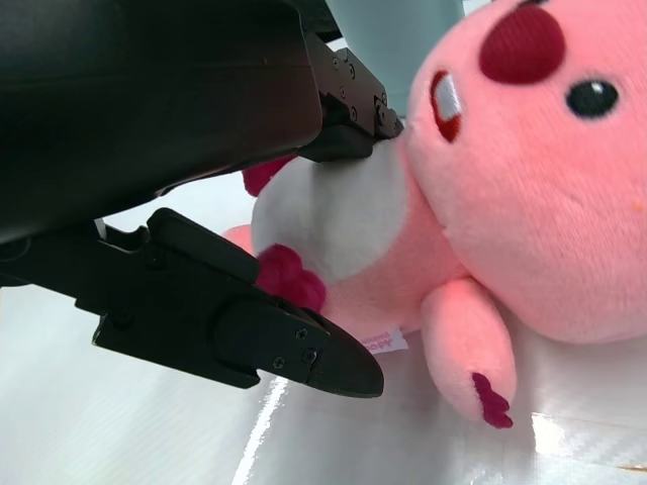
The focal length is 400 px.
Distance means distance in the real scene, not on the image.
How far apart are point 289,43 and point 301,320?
0.065 m

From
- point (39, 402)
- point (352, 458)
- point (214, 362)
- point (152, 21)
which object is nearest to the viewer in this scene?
point (152, 21)

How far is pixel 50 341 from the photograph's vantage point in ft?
0.970

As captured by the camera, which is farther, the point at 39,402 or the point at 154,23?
the point at 39,402

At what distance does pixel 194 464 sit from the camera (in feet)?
0.569

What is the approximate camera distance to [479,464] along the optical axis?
0.131 meters

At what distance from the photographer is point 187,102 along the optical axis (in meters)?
0.068

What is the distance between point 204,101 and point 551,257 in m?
0.090

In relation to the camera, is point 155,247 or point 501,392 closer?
point 155,247

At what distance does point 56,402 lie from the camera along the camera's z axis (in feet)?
0.806

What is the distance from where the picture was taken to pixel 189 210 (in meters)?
0.333

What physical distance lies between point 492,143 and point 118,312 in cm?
9.6

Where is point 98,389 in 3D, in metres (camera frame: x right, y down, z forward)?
(-0.137, 0.087, 0.236)

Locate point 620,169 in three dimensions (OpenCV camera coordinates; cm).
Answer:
(6.7, -1.7, 9.1)

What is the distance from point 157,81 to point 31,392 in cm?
29.0

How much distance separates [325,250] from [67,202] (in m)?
0.088

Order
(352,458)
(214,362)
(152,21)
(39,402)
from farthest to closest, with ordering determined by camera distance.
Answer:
1. (39,402)
2. (352,458)
3. (214,362)
4. (152,21)

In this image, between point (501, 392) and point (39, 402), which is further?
point (39, 402)

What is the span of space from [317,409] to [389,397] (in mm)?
31

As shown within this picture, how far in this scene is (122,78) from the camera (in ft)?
0.200

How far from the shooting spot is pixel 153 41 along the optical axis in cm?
6.4

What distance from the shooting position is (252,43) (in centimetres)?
7.8

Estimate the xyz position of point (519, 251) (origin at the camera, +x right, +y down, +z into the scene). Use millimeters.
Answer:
(51, 2, 107)
